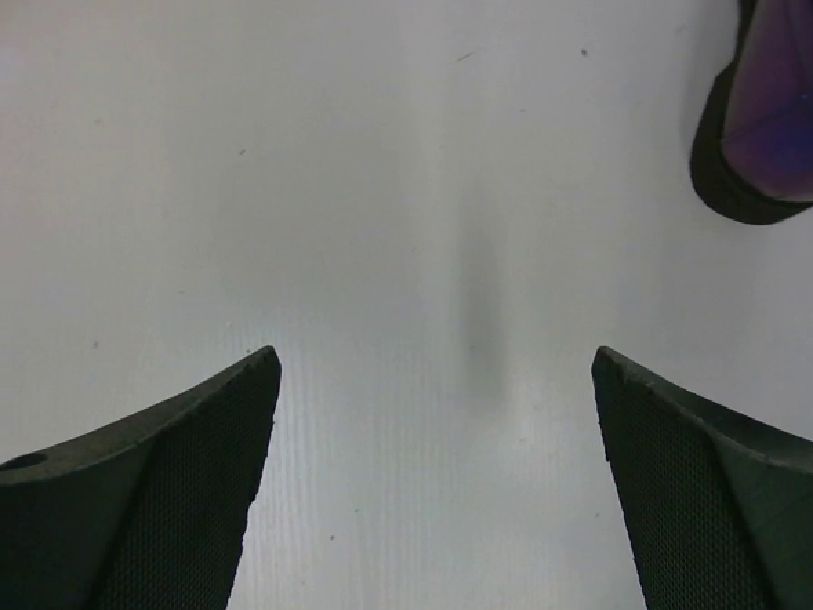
Q1. How far forward of the tool tip is the point located at x=794, y=117, along the tool axis (mm)? A rough figure will do. Digits only.
A1. 134

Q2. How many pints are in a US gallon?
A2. 8 pints

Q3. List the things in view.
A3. Two dark gripper fingers, a pale surface with small specks, and a partly visible purple and black object.

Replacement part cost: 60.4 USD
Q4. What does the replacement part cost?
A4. The replacement part costs 60.4 USD.

Q5. How far left or right should I steer the arm to line up with the point located at x=794, y=117 (mm)? A rough figure will do. Digits only. Use signs: + is right.
A5. 165

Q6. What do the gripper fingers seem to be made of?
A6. Dark, textured rubber or plastic

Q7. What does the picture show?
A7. A pale, speckled surface seen between two dark textured gripper fingers, with part of a purple and black object at the top right.

